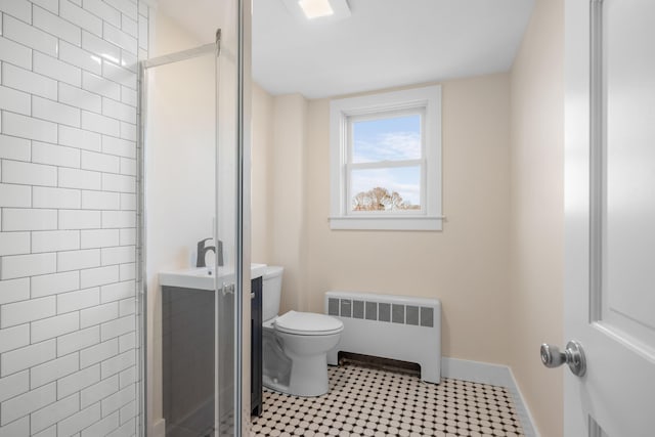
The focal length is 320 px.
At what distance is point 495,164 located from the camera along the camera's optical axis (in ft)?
7.50

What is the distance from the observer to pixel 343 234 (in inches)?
106

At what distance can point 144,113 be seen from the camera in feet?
3.14

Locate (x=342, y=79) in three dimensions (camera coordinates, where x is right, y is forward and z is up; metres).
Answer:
(0.11, 2.41, 1.05)

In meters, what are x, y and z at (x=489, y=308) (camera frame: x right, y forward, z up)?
(1.17, 2.30, -0.65)

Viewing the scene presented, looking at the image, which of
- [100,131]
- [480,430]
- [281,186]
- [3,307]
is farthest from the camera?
[281,186]

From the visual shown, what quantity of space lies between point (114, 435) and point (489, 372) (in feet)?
7.49

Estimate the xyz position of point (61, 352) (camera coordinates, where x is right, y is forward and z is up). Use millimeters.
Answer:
(-673, 807, -340)

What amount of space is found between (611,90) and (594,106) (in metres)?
0.05

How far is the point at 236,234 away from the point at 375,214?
74.4 inches

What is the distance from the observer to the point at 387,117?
270 cm

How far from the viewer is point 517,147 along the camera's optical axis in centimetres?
200

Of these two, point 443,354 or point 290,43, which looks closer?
point 290,43

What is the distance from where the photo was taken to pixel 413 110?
262cm

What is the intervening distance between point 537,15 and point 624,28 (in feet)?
4.43

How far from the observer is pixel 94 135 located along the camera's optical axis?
0.86m

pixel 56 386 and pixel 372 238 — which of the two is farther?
pixel 372 238

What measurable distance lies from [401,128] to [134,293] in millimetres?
2301

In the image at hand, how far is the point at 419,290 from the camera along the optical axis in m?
2.47

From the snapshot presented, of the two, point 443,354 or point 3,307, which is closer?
point 3,307

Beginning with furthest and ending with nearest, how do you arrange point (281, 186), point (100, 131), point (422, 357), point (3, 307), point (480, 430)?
point (281, 186), point (422, 357), point (480, 430), point (100, 131), point (3, 307)

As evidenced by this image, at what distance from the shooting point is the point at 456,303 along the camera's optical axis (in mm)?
2379

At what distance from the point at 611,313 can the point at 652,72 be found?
38 cm
